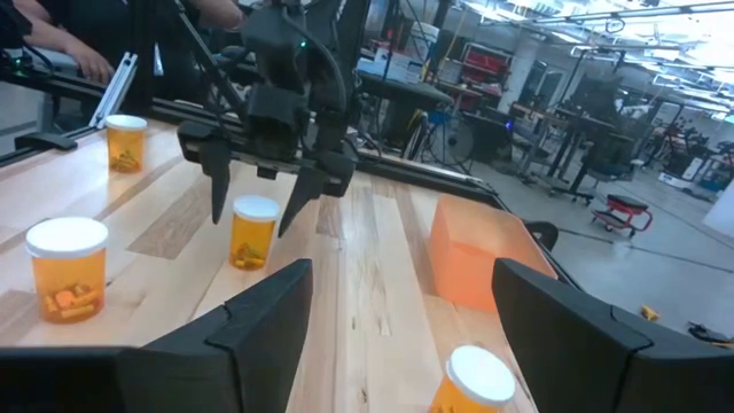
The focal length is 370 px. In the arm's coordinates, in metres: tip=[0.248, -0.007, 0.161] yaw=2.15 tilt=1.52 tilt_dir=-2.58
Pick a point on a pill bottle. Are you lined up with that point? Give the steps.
Pill bottle: at (67, 240)
Where the gripper would land if lowered straight down: below the picture
Offset right in the picture ≈ -0.187 m
Offset up in the picture ≈ 0.129 m
Picture right, in the arm's axes = (cos(yaw), sin(yaw)) = (cos(2.15), sin(2.15)) = (-0.547, 0.837)
Picture up, in the arm's axes = (-sin(yaw), cos(yaw)) = (-0.837, -0.547)
Move = offset right × picture right + offset up × picture up = -0.187 × (-0.547, 0.837) + 0.129 × (-0.837, -0.547) = (-0.006, -0.227) m
New position = tip + move = (0.248, -0.007) + (-0.006, -0.227) = (0.242, -0.234) m
Distance to move = √((-0.006)² + (-0.227)²) = 0.227 m
Lined up (within 0.02 m)? 0.227 ≥ 0.02, so no
